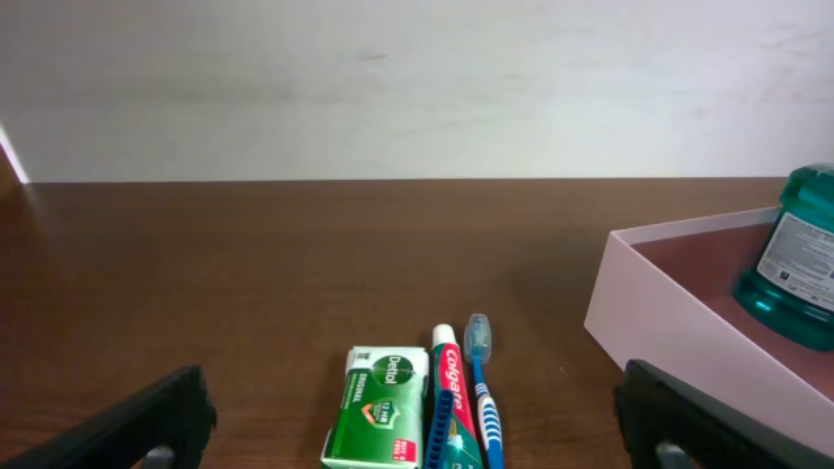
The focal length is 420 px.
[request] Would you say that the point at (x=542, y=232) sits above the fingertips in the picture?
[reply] Yes
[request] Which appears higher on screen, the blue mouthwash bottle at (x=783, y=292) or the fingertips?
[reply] The blue mouthwash bottle at (x=783, y=292)
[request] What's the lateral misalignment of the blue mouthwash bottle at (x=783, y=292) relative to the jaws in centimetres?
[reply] Right by 28.9 cm
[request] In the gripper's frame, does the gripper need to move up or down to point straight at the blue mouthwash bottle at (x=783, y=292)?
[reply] Down
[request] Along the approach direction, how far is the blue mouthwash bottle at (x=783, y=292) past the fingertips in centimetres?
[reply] 20.8 cm
